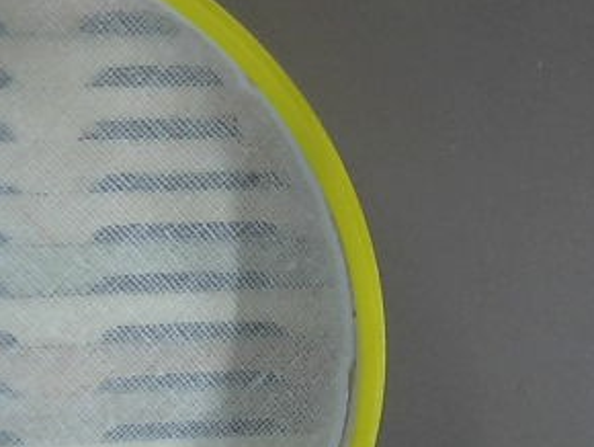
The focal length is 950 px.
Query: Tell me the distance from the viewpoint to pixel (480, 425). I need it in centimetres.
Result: approximately 29.9 cm
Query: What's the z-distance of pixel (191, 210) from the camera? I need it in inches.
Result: approximately 10.1 in
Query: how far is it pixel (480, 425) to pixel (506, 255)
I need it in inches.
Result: approximately 2.2 in
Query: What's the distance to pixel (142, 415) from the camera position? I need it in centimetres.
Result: approximately 26.3 cm
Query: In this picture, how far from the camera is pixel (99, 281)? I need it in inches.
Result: approximately 10.1 in
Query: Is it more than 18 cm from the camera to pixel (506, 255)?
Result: yes
